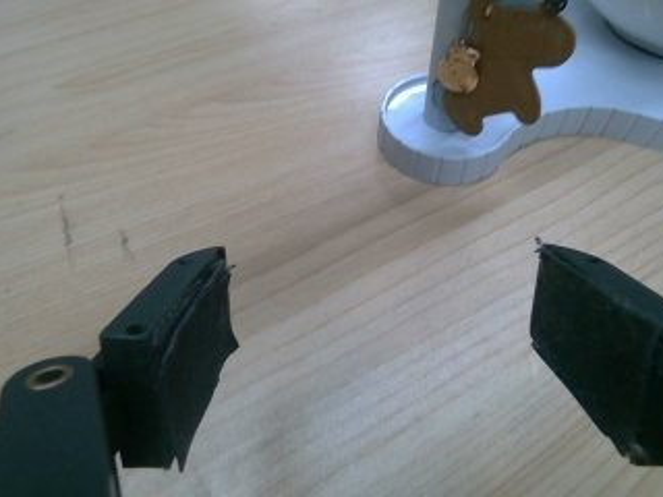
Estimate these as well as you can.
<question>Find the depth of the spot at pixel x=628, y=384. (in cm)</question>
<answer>7.1 centimetres.</answer>
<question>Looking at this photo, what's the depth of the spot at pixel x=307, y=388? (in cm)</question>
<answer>14.6 centimetres.</answer>
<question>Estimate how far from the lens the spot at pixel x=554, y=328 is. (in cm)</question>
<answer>9.3 centimetres.</answer>
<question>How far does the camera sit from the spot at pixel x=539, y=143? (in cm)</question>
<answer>20.7 centimetres.</answer>
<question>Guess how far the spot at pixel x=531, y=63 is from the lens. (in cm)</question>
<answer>15.0 centimetres.</answer>
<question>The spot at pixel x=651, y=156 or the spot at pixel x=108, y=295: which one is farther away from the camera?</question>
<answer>The spot at pixel x=651, y=156.</answer>
